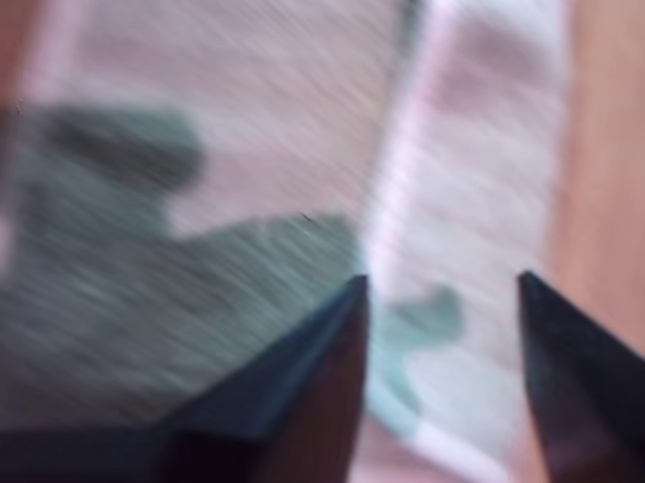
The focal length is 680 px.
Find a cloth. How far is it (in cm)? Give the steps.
Position in the image: (293, 86)
Opposite edges: (21, 85), (556, 160)
Size in pixels = √((556 - 21)² + (160 - 85)²) = 540 px
True size ≈ 20.8 cm
Distance from the camera = focal length · true size / size in pixels = 680 · 20.8 / 540 = 26.2 cm
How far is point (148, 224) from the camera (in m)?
0.25
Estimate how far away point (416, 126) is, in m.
0.28
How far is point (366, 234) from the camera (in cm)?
26.0
